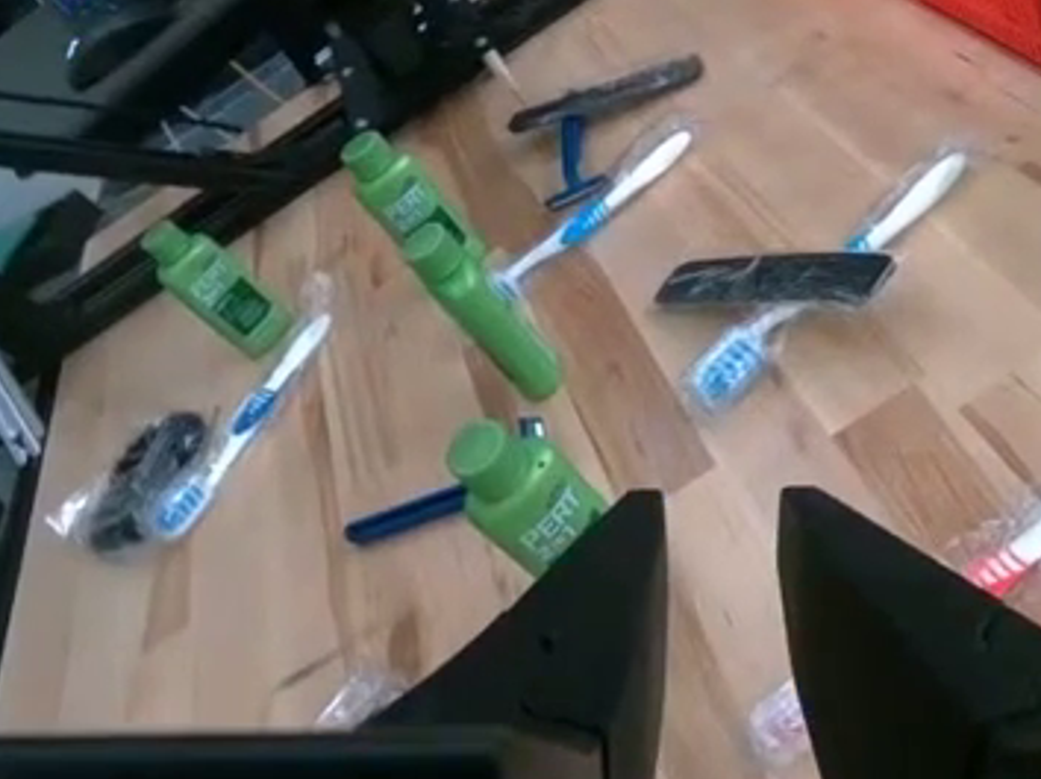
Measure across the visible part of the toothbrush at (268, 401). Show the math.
Real span: about 15.5 cm
Opposite edges: (158, 537), (330, 325)
Span in the image = sqrt((330 - 158)^2 + (537 - 325)^2) = 273 px
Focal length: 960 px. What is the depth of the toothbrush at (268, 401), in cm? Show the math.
Distance = focal length * real span / span in the image = 960 * 15.5 / 273 = 54.5 cm
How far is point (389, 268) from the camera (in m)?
0.606
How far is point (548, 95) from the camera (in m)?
0.652
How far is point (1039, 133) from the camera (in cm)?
42.1
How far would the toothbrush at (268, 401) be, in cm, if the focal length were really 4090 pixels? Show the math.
Distance = focal length * real span / span in the image = 4090 * 15.5 / 273 = 232.2 cm
